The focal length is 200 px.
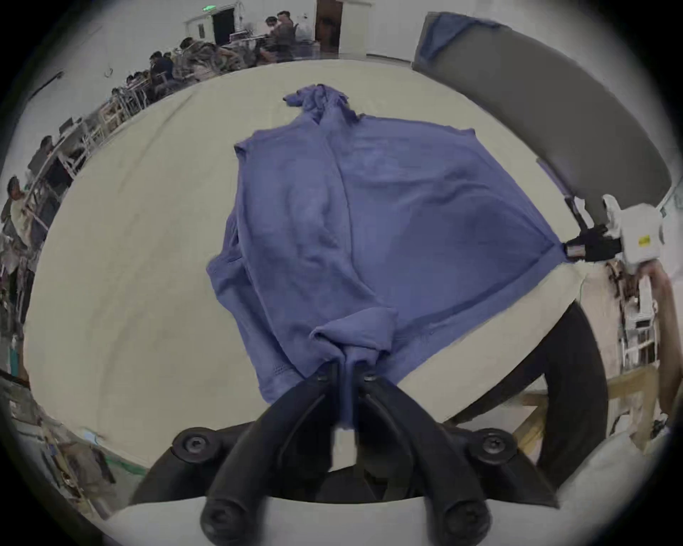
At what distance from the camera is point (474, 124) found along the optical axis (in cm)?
43.2

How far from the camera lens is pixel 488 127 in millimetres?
455

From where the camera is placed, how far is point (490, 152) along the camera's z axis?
357 mm

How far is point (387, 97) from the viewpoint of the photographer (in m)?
0.405

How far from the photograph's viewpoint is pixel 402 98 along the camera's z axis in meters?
0.419

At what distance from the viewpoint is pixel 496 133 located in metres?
0.451
